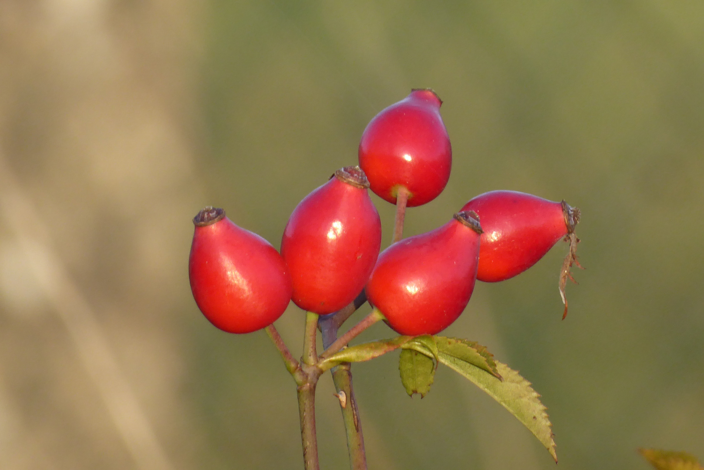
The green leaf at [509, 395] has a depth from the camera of 4 in.
